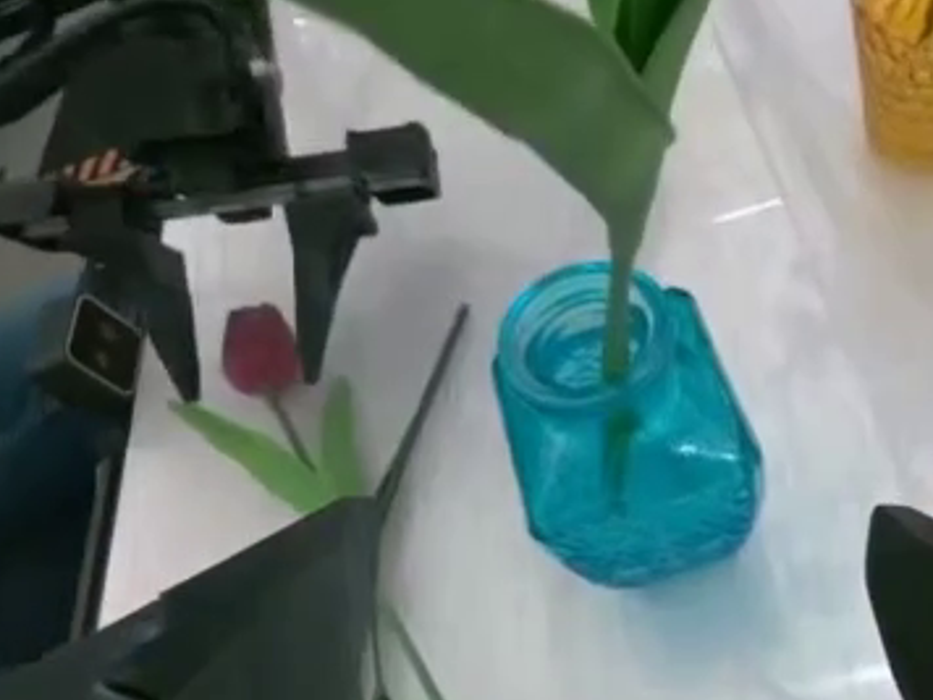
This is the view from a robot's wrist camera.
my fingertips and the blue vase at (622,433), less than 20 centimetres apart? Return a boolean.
true
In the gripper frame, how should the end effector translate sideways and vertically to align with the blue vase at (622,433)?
right: 0.8 centimetres, then down: 3.3 centimetres
